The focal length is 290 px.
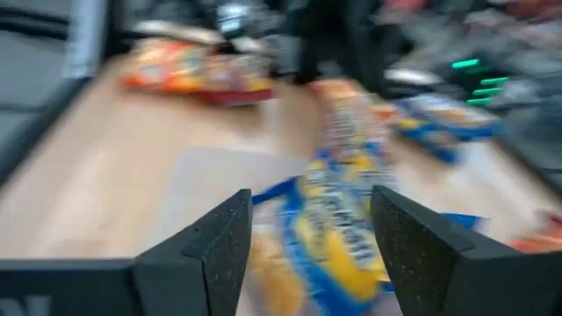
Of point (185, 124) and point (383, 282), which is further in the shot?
point (185, 124)

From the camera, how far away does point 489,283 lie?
0.172 ft

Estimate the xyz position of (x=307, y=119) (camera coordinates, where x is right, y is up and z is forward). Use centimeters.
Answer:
(4.3, 6.3, 45.9)

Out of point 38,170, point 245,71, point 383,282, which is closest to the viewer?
point 383,282

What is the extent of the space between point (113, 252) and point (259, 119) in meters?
0.259

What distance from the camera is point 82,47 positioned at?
1.307ft

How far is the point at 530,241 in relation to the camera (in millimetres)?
310

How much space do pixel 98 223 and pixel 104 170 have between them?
66 millimetres

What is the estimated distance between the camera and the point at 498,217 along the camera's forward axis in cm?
38.2

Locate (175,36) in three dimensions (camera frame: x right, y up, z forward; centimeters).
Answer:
(-19.5, 22.6, 52.5)

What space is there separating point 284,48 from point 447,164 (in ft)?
1.192

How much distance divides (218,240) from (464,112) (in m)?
0.524

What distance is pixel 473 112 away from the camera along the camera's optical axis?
48.2cm

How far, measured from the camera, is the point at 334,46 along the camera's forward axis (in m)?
0.221

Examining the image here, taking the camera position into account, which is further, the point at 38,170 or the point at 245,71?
the point at 245,71

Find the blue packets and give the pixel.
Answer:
(338, 229)

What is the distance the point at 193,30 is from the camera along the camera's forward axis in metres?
0.569

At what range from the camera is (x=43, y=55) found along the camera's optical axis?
41.4 centimetres
